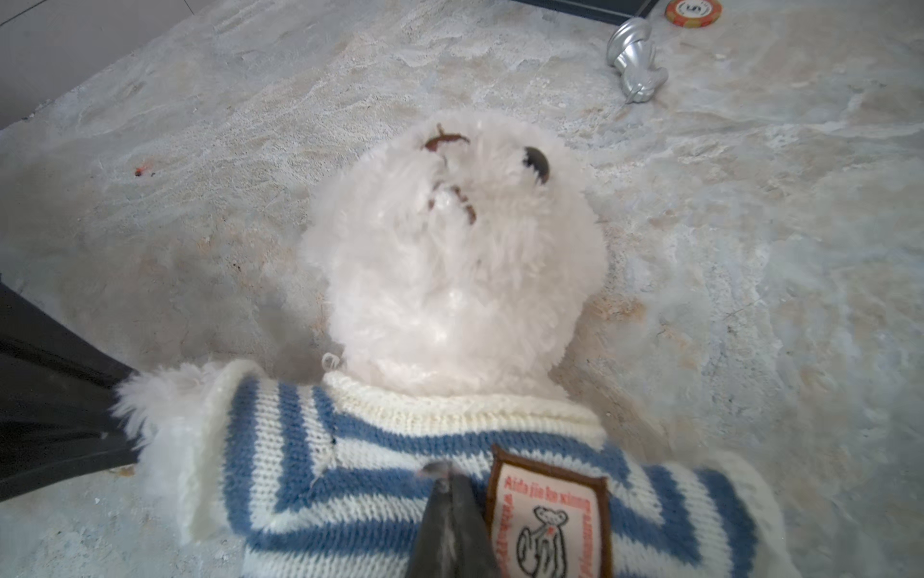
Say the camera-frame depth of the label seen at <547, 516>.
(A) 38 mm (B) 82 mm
(B) 82 mm

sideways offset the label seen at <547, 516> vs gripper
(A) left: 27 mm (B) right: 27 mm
(B) right: 27 mm

